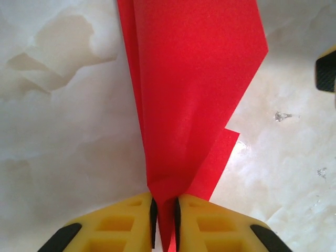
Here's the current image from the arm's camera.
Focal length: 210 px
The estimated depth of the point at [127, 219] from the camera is 2.8 inches.
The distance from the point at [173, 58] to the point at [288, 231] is 5.7 inches.
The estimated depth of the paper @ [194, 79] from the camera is 3.7 inches.
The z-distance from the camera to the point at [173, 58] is 3.5 inches.
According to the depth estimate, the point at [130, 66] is 4.0 inches from the camera.
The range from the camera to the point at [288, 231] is 5.7 inches.
